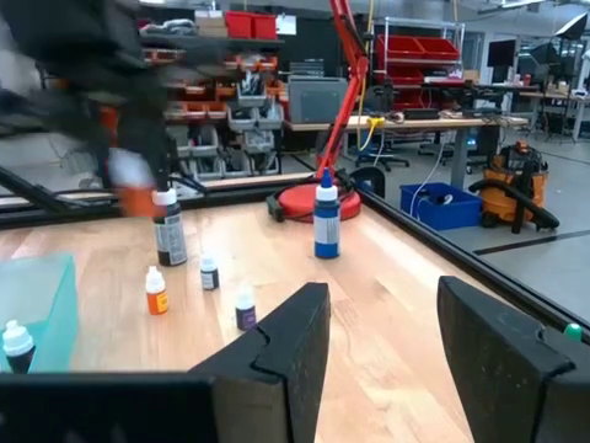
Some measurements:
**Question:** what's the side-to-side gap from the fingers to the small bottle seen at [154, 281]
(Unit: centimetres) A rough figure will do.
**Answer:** 21 to the left

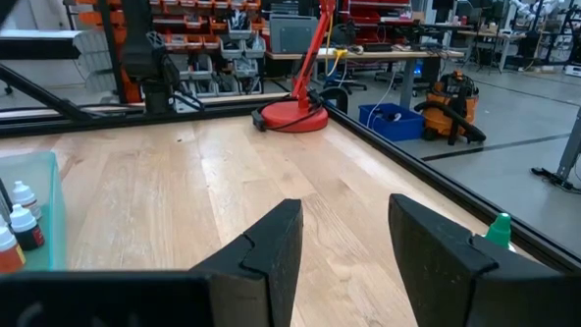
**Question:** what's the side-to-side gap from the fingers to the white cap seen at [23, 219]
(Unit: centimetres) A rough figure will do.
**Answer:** 29 to the left

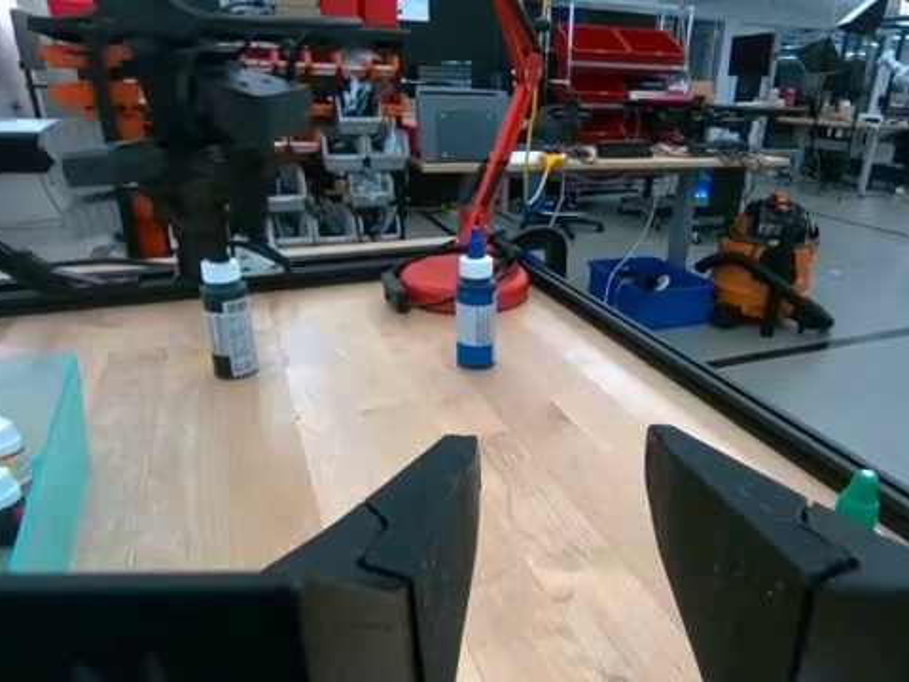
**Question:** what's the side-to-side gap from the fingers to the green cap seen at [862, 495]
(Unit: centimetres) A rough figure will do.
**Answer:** 10 to the right

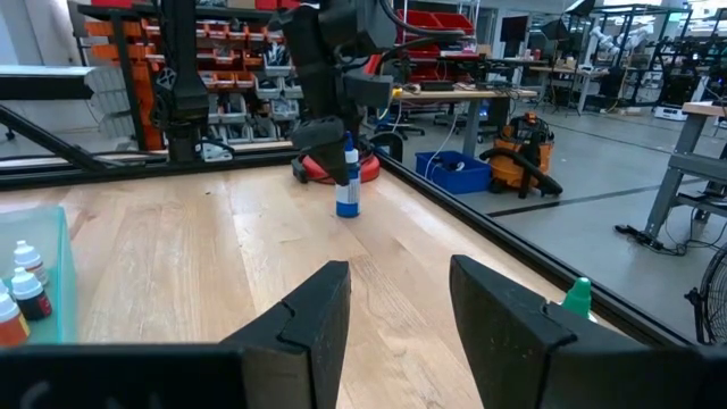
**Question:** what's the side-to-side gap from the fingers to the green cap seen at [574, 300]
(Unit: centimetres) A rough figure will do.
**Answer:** 10 to the right

